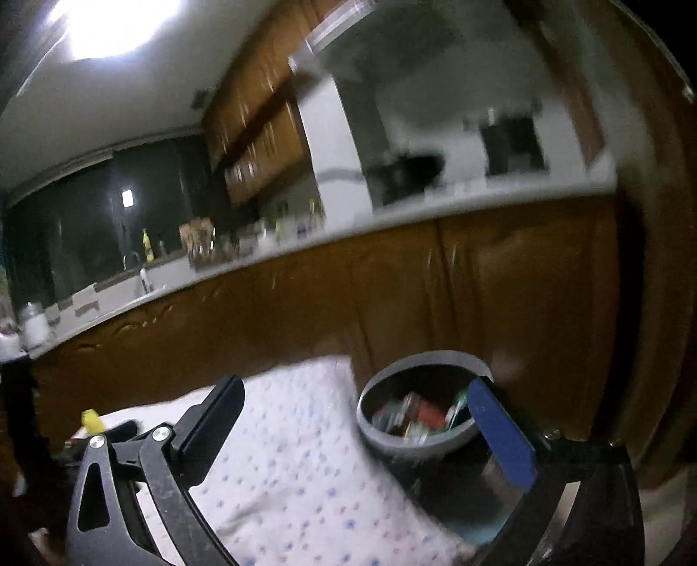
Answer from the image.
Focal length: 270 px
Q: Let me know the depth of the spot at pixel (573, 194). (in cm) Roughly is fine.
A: about 38 cm
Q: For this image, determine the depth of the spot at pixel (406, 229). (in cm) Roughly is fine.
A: about 72 cm
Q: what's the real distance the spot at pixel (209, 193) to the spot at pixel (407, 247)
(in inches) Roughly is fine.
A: about 83 in
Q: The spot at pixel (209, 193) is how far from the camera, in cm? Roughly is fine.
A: about 204 cm
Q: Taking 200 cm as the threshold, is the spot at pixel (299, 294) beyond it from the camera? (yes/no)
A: no
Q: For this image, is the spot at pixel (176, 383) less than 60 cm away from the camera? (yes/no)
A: no
